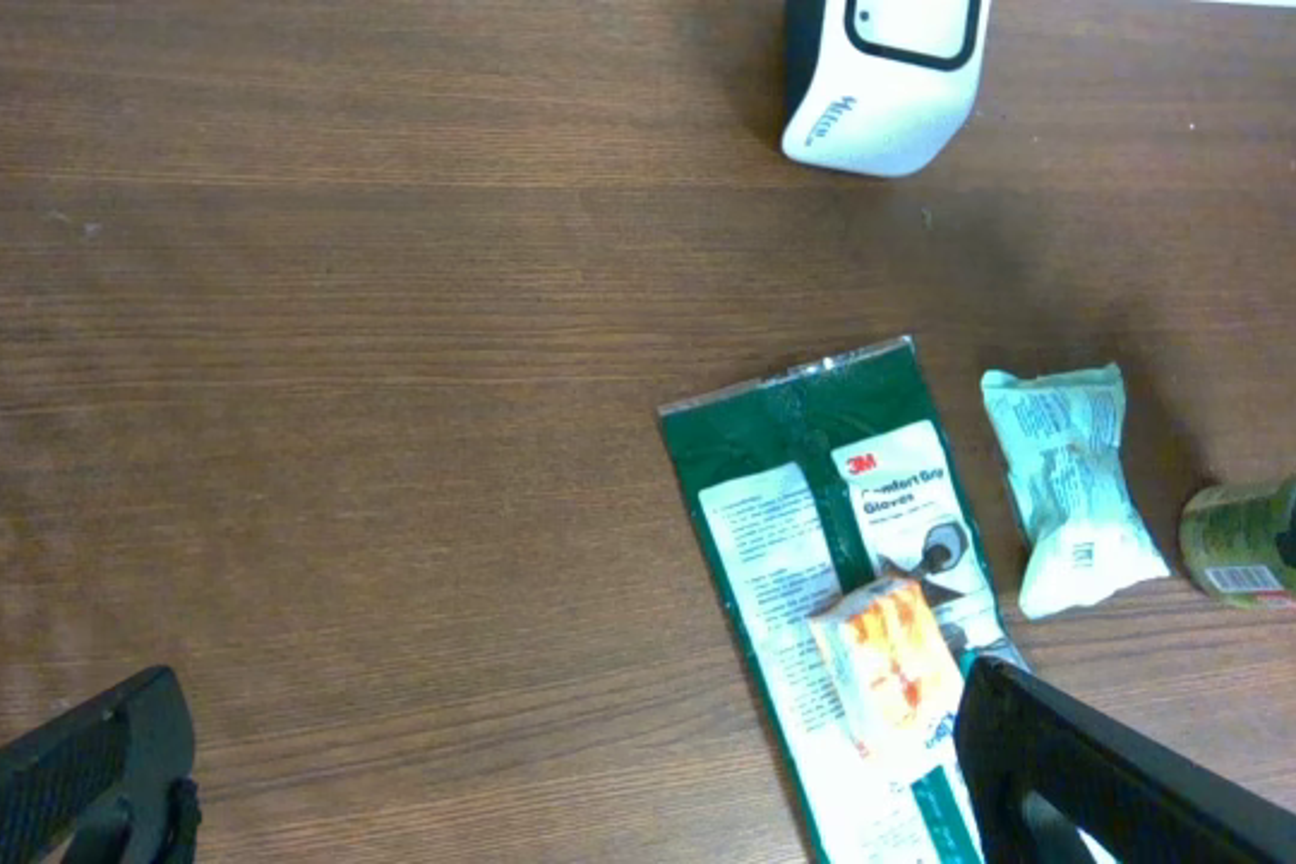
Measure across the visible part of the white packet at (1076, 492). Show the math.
Real span ≈ 11.4 cm
Edges: (1056, 374), (1096, 601)
Span in the image = √((1096 − 1056)² + (601 − 374)²) = 230 px
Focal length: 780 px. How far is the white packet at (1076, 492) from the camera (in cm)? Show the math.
Depth = focal length × real span ÷ span in the image = 780 × 11.4 ÷ 230 = 38.7 cm
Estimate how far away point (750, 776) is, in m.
0.349
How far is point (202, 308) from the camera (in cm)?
34.7
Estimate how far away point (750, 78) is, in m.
0.444
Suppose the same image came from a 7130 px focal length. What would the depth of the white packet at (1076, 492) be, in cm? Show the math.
Depth = focal length × real span ÷ span in the image = 7130 × 11.4 ÷ 230 = 353.4 cm
